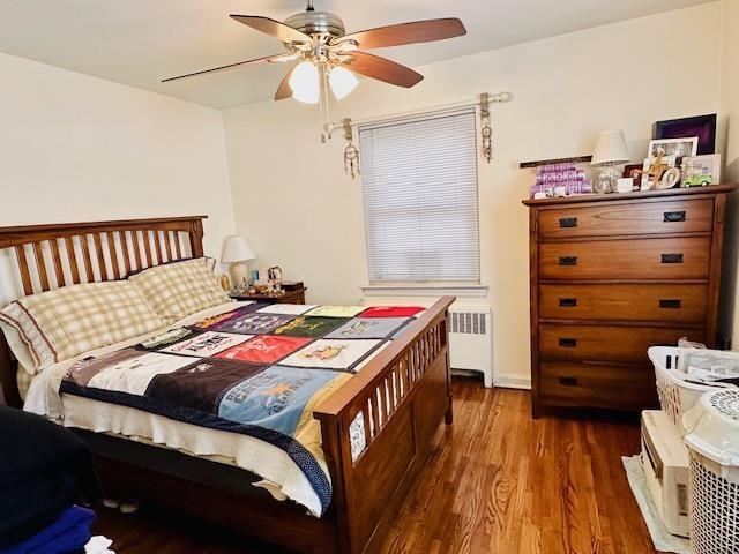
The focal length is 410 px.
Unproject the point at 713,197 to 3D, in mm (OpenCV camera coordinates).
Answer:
(1711, -394, 2057)

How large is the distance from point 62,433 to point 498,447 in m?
2.14

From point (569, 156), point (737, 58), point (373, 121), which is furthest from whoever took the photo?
point (373, 121)

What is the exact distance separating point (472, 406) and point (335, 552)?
1.65m

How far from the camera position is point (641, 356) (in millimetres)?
2316

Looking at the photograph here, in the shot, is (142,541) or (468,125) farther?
(468,125)

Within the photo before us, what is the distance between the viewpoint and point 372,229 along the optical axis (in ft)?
11.2

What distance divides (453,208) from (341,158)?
101 centimetres

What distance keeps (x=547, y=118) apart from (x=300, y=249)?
7.16 ft

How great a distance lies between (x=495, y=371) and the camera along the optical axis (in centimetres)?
313

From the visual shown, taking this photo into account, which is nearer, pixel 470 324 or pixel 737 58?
pixel 737 58

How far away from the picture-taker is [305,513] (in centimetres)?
144

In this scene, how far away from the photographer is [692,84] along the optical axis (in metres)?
2.40

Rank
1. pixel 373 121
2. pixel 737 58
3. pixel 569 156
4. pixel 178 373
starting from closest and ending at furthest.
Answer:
pixel 178 373 < pixel 737 58 < pixel 569 156 < pixel 373 121

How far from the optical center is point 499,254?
3.01m

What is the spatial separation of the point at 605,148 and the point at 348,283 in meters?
2.10

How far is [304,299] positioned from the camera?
3.65 m

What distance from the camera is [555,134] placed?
273 centimetres

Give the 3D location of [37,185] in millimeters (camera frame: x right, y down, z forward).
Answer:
(-1964, -543, 2443)

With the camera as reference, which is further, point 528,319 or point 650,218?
point 528,319

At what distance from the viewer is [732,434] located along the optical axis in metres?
1.30

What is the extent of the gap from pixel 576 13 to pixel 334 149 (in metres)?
1.85

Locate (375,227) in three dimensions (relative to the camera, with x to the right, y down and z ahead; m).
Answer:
(0.05, -0.40, 3.39)
